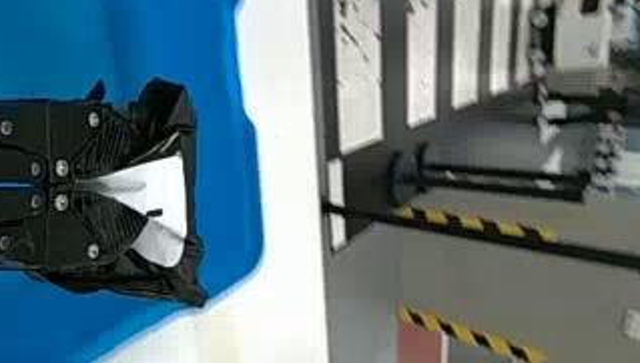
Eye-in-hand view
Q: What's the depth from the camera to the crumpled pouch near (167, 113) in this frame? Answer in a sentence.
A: The crumpled pouch near (167, 113) has a depth from the camera of 0.18 meters.
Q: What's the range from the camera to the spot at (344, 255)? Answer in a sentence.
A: Relative to the camera, the spot at (344, 255) sits at a depth of 2.12 meters.
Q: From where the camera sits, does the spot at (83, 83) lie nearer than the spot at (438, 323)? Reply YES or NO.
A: YES
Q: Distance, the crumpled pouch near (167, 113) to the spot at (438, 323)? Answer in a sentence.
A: The straight-line distance between the crumpled pouch near (167, 113) and the spot at (438, 323) is 2.66 meters.
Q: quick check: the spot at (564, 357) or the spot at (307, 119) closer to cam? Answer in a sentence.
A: Of the two, the spot at (564, 357) and the spot at (307, 119), the one nearest the camera is the spot at (307, 119).
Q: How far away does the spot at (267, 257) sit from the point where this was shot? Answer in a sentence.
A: The spot at (267, 257) lies at roughly 0.47 meters from the camera.
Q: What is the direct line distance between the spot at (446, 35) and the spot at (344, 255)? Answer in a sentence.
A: The spot at (344, 255) lies at a distance from the spot at (446, 35) of about 1.66 meters.
